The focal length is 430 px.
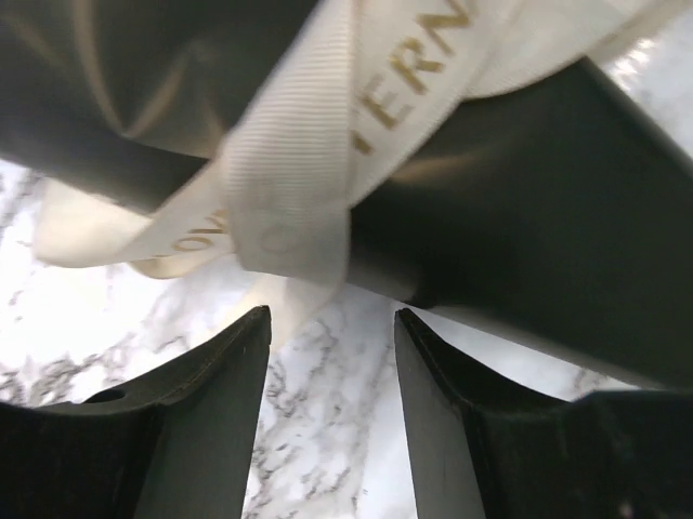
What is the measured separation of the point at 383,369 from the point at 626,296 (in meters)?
0.094

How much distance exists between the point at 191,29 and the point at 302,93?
0.026m

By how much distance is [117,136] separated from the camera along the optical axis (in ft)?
0.289

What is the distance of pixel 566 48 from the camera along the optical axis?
0.086 meters

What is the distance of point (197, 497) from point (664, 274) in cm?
12.2

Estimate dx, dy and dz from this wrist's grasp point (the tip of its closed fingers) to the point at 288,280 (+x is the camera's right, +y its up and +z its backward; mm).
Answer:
(-18, 12, -20)

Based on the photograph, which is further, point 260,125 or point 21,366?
point 21,366

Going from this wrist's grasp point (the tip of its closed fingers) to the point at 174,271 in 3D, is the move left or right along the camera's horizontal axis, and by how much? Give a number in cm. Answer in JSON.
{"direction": "left", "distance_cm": 5.6}

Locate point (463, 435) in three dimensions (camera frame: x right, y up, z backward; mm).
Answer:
(17, -25, -61)

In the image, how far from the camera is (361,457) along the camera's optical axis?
190 mm

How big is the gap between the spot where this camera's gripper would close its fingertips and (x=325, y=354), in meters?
0.034

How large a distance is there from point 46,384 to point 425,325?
0.644ft

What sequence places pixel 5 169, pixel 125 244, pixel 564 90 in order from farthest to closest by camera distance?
pixel 5 169
pixel 125 244
pixel 564 90

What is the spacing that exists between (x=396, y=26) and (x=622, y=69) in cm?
9.8

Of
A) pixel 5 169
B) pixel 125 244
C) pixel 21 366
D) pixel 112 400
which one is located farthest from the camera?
pixel 21 366

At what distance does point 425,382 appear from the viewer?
0.091 m

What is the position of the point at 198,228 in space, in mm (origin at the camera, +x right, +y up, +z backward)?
(-36, 9, -101)

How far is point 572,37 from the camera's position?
0.282 feet

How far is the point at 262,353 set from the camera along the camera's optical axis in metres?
0.137

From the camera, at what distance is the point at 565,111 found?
95mm

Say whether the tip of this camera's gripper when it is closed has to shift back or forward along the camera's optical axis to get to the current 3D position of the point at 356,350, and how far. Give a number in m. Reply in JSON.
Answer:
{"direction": "forward", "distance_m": 0.025}

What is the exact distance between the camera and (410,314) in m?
0.138

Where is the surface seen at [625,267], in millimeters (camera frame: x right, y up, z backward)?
(71, -1, -108)

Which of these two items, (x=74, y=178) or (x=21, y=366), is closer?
(x=74, y=178)

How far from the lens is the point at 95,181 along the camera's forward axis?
10.3 centimetres

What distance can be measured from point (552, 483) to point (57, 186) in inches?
5.65
